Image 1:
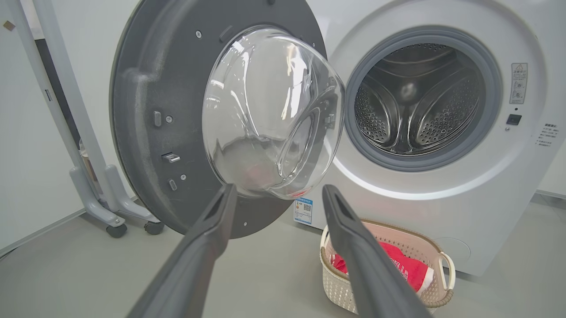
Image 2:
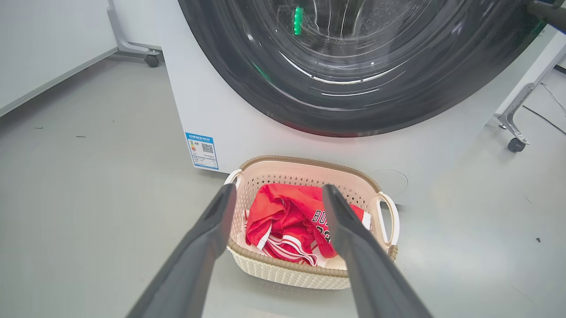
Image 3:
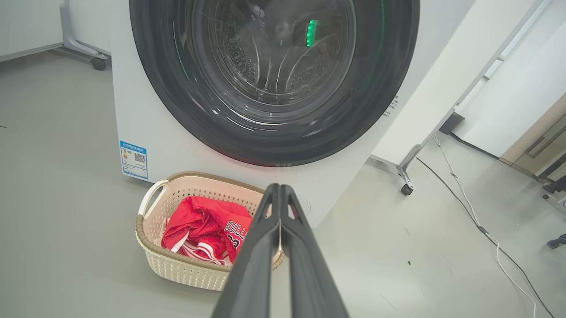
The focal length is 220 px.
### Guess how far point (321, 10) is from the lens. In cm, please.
about 32.5cm

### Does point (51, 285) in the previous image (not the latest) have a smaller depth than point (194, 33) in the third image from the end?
no

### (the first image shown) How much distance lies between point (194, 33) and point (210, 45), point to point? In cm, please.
about 1.3cm

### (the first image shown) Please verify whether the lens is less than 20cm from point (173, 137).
yes

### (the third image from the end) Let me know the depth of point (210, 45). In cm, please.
about 14.5cm

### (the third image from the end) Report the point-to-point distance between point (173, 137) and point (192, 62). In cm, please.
about 5.1cm

